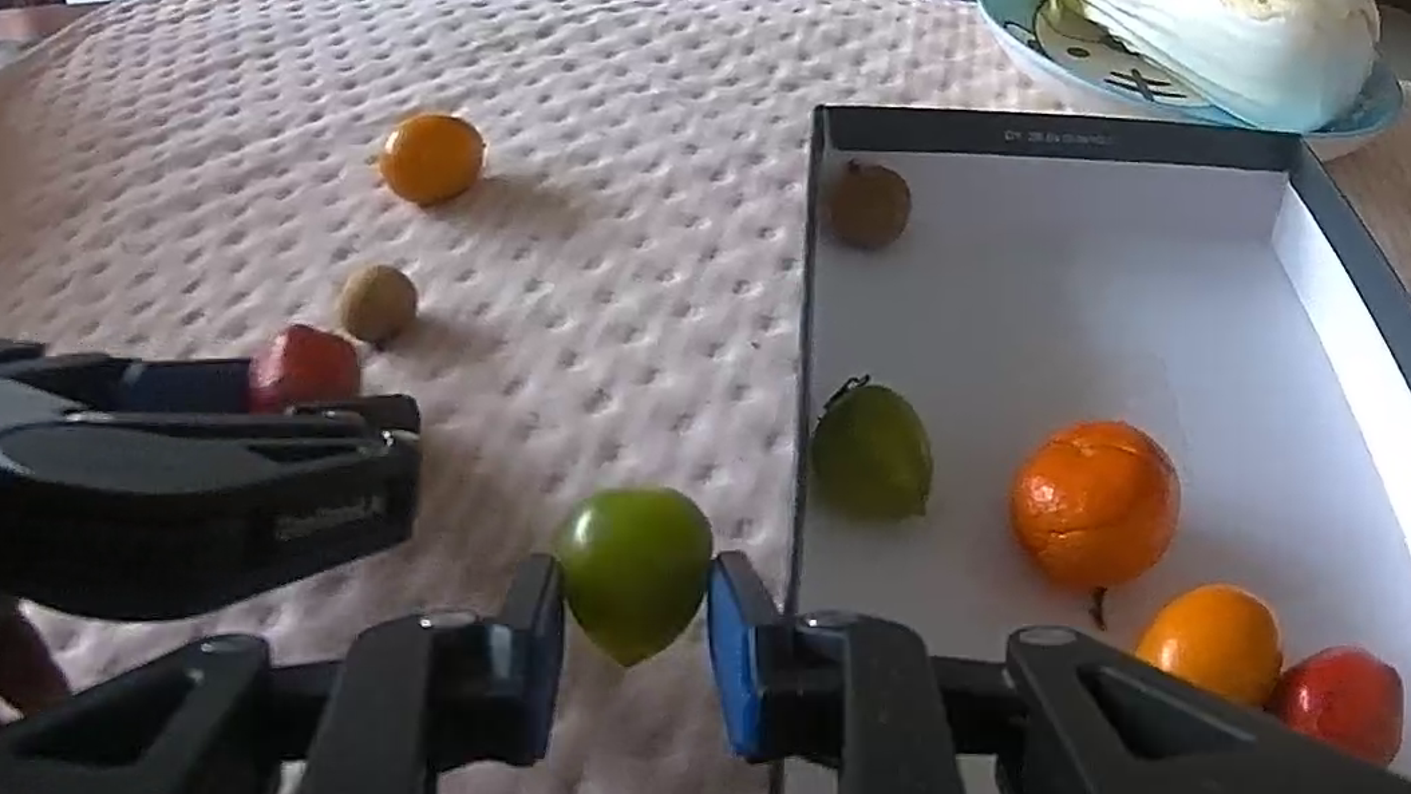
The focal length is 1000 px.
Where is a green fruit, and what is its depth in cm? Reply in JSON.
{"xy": [631, 552], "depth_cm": 14.4}
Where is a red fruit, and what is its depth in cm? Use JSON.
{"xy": [1338, 696], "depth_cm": 14.8}
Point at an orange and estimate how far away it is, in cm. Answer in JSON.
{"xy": [1212, 636], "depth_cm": 16.3}
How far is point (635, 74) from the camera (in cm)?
42.9
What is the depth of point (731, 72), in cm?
42.2
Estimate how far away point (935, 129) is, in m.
0.303
